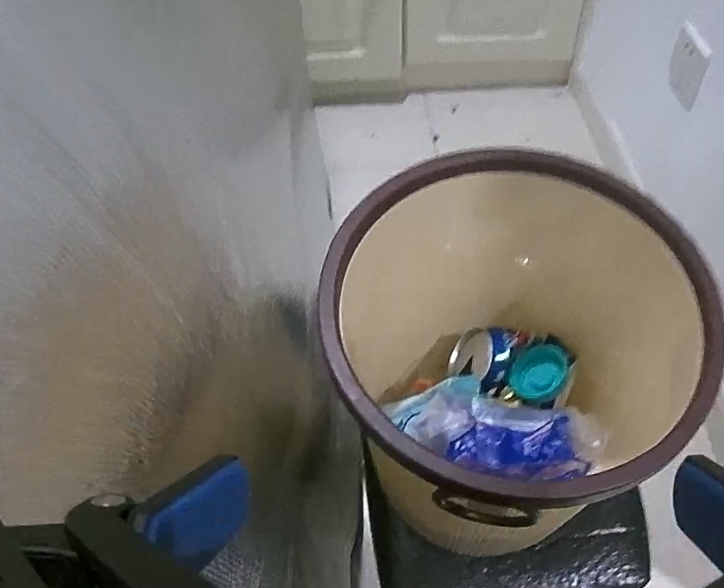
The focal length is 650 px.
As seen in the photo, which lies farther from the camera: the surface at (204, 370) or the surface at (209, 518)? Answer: the surface at (204, 370)
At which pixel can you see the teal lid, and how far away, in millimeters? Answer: (536, 372), 540 mm
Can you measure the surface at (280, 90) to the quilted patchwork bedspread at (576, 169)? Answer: quilted patchwork bedspread not found
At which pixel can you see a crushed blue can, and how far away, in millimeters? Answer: (488, 350), 529 mm
